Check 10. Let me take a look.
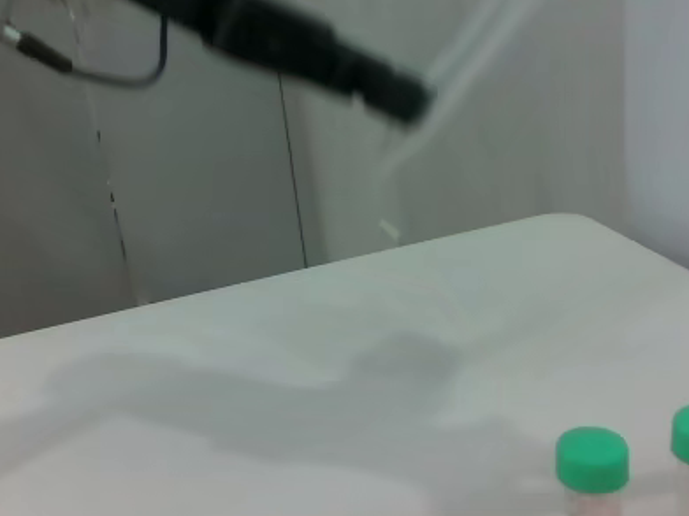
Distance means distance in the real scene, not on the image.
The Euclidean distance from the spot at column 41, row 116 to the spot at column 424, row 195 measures 0.8 meters.
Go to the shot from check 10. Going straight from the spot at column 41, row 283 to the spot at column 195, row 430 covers 1.3 meters.
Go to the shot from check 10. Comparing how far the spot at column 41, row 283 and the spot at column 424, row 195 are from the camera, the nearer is the spot at column 424, row 195.
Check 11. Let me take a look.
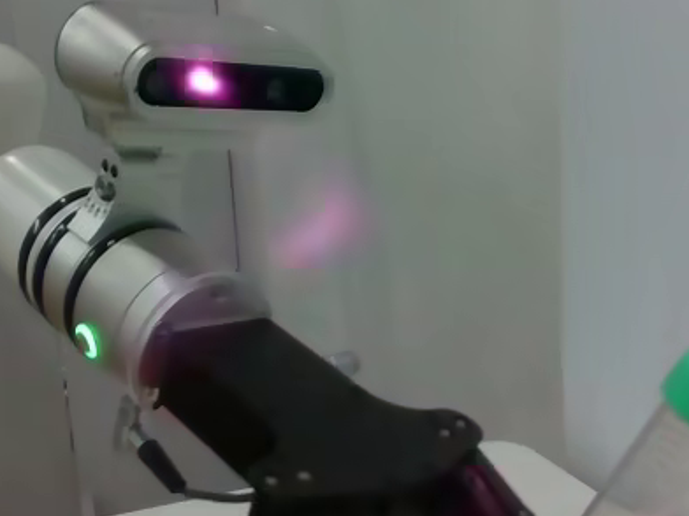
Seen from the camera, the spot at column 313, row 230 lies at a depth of 1.5 meters.
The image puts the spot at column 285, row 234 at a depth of 1.6 meters.
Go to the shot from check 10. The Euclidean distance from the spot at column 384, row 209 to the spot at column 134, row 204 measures 0.6 meters.
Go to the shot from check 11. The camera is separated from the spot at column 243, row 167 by 1.8 meters.
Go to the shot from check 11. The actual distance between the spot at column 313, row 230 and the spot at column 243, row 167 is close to 0.3 meters.
